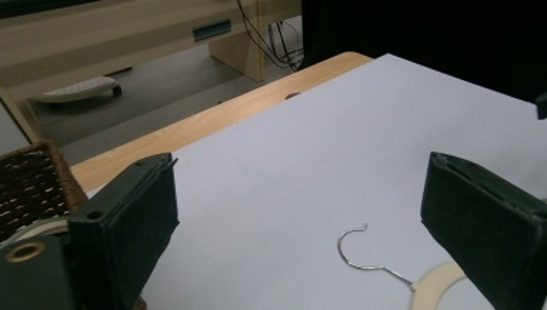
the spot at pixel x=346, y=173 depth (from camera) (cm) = 39.7
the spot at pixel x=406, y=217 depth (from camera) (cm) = 34.2
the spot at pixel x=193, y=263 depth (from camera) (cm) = 30.6
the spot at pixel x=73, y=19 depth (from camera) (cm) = 113.1
